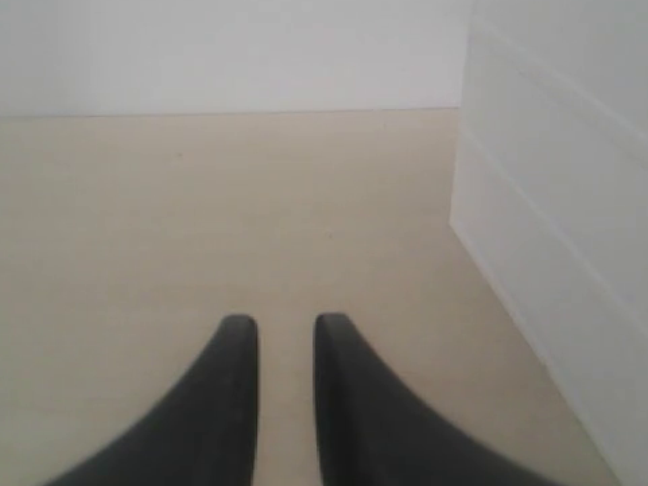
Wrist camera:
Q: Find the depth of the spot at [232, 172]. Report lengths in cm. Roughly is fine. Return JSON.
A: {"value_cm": 45}
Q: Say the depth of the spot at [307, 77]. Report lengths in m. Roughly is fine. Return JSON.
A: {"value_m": 0.53}
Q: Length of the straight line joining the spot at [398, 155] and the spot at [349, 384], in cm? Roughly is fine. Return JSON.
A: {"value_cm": 39}
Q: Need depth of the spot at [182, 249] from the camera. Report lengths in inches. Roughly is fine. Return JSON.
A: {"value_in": 14}
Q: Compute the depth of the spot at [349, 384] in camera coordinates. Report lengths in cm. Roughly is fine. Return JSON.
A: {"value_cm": 9}
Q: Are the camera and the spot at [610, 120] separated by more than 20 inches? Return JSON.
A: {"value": false}
